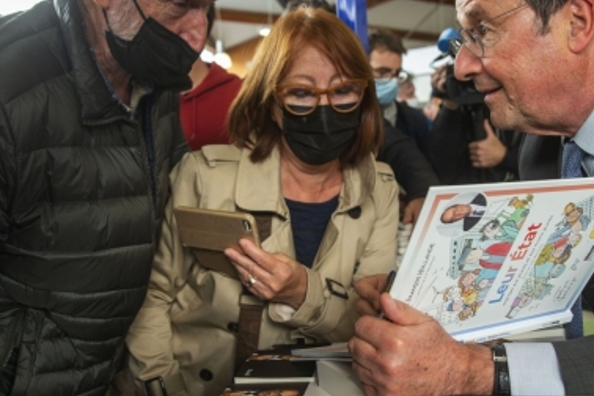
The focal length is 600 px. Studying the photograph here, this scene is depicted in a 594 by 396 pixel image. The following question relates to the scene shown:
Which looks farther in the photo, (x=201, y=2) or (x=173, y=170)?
(x=173, y=170)

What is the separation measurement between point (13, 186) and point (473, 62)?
0.99m

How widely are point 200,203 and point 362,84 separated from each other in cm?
56

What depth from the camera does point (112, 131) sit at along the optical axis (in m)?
1.34

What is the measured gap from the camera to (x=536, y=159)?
1677 mm

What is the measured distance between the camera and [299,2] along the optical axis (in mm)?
2541

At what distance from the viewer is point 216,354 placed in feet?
5.23

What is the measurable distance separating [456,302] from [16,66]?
922 millimetres

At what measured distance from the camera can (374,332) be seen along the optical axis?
3.14 ft

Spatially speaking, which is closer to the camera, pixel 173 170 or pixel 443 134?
pixel 173 170

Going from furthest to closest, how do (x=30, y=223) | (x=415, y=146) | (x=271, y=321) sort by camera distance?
(x=415, y=146) → (x=271, y=321) → (x=30, y=223)

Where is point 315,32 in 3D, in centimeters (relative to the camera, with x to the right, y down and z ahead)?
(5, -46, 166)

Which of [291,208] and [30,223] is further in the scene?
[291,208]

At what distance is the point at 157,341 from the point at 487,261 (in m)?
0.96

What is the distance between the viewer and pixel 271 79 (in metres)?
1.67

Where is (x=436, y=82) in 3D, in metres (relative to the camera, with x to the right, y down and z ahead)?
(0.68, -0.57, 2.89)

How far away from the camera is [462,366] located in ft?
3.05

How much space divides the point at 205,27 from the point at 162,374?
34.8 inches

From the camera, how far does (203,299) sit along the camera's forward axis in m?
1.61

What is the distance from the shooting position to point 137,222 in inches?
53.3

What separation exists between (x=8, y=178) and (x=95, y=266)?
25cm

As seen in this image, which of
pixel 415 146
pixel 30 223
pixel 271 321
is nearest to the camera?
pixel 30 223

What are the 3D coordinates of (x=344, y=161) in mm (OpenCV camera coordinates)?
(145, -111, 1787)
